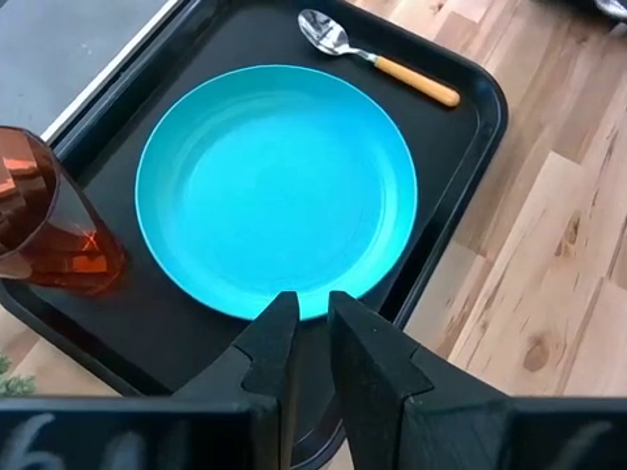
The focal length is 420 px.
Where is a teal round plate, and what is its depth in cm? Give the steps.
Pixel: (277, 184)
Edges: (135, 192), (416, 192)
Size in the image = 416 - 135 = 281 px
Actual size ≈ 25.1 cm
Depth = focal length * actual size / size in the image = 420 * 25.1 / 281 = 37.5 cm
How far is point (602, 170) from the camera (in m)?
0.433
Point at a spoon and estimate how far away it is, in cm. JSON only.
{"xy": [323, 31], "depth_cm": 46.1}
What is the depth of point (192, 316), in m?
0.375
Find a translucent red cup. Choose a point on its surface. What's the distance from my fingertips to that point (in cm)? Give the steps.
Where the fingertips would meet: at (318, 313), depth ≈ 11.0 cm
Translucent red cup: at (1, 219), depth ≈ 29.5 cm
Forward = object depth - fingertip depth = 29.5 - 11.0 = 18.5 cm
Right of the fingertips ≈ -20.5 cm
Down from the fingertips ≈ -3.3 cm
Straight-line distance = sqrt(forward^2 + right^2 + down^2) = sqrt(18.5^2 + (-20.5)^2 + (-3.3)^2) = 27.8 cm
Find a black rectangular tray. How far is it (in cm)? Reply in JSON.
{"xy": [140, 333], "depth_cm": 36.9}
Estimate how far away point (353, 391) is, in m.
0.084
